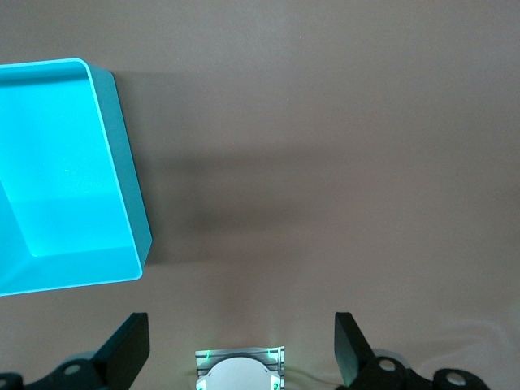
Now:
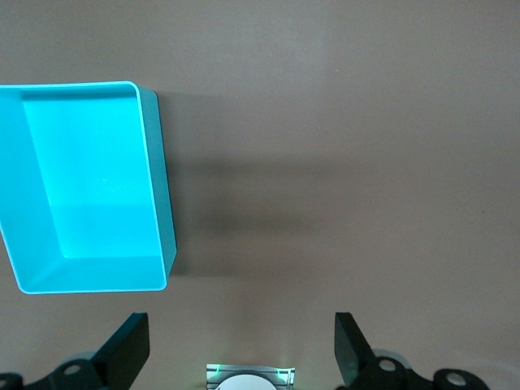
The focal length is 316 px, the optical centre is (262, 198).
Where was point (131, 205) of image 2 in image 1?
[98, 196]
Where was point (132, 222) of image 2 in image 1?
[102, 213]
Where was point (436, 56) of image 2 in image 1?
[402, 16]
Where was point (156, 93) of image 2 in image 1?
[111, 72]
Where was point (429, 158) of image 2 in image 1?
[402, 124]
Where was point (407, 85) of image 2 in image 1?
[375, 49]
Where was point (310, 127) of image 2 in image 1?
[279, 100]
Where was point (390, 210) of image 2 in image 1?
[366, 180]
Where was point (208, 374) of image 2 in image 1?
[198, 360]
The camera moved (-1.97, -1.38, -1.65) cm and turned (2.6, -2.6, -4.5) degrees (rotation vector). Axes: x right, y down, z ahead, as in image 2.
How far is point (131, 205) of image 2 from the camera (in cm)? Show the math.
Match in image 1: (98, 196)
Lens distortion: small
Corrected for the turn = (98, 196) rotated by (-2.6, 2.6, 4.5) degrees = (116, 198)
Parallax in x = 116 - 131 = -15 px
Pixels from centre = 116 - 262 = -146 px
Depth = (focal length * move right - pixels from centre * move ahead) / parallax = (316 * (-1.97) - (-146) * (-1.65)) / (-15) = (-622.52 - 240.9) / (-15) = -863.42 / (-15) = 57.6 cm
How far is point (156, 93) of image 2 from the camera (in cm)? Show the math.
Match in image 1: (111, 72)
Lens distortion: small
Corrected for the turn = (111, 72) rotated by (-2.6, 2.6, 4.5) degrees = (140, 80)
Parallax in x = 140 - 156 = -16 px
Pixels from centre = 140 - 262 = -122 px
Depth = (focal length * move right - pixels from centre * move ahead) / parallax = (316 * (-1.97) - (-122) * (-1.65)) / (-16) = (-622.52 - 201.3) / (-16) = -823.82 / (-16) = 51.5 cm
